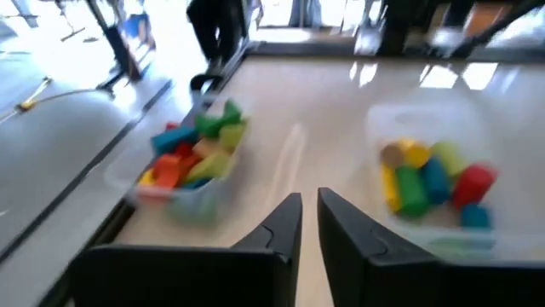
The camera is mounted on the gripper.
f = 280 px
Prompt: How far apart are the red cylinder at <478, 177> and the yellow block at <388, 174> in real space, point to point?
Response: 92 mm

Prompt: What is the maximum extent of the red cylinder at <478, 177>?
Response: 58 mm

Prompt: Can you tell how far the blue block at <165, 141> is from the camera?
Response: 373 mm

